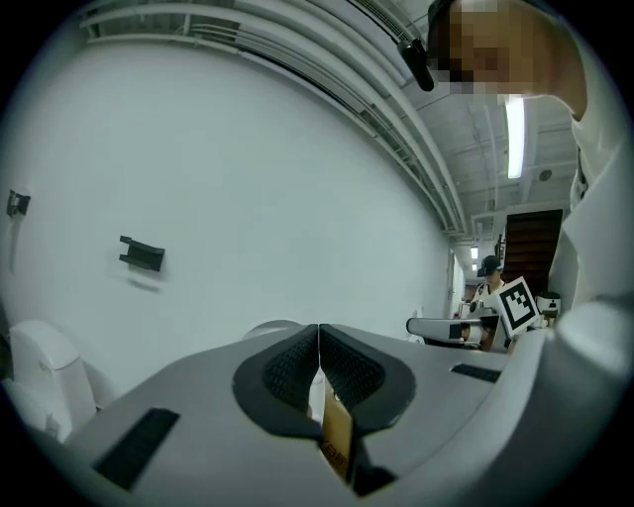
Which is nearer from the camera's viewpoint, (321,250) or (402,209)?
(321,250)

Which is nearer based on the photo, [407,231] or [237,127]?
[237,127]

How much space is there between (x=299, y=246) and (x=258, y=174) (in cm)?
41.9

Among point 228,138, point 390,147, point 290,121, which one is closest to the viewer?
point 228,138

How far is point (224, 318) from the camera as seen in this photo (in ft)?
1.826

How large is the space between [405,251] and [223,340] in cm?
162.2

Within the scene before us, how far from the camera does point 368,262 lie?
41.34 inches

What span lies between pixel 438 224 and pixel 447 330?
306.0 cm

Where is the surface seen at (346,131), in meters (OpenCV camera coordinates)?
(0.250, -1.039, 1.047)

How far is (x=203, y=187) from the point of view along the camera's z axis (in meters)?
0.528

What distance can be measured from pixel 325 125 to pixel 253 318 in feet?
4.425

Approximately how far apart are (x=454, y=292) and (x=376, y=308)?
3004 millimetres

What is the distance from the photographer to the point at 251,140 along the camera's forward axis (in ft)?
2.092

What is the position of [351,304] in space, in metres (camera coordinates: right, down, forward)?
(0.226, 0.335, 0.937)

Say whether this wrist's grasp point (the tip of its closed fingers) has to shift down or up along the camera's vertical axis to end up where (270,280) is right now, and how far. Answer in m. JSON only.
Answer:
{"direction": "down", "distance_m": 0.075}

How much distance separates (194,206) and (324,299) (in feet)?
2.594

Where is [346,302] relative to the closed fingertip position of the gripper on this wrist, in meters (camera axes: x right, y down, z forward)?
(0.180, 0.260, 0.806)

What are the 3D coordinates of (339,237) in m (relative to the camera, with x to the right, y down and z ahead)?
(0.141, -0.101, 0.918)

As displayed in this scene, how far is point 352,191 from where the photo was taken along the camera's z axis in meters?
1.014

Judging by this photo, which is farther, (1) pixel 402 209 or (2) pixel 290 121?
(1) pixel 402 209

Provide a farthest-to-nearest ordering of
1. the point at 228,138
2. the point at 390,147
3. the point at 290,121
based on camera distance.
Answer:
the point at 390,147
the point at 290,121
the point at 228,138

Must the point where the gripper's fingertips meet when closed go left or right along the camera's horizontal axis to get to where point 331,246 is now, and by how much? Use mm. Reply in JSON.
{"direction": "right", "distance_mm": 79}

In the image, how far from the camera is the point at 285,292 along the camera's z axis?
2.346ft

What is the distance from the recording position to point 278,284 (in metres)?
0.698

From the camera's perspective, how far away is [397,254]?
130.0 cm

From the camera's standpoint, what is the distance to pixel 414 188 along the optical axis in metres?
1.732

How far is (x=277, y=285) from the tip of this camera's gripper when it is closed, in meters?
0.626
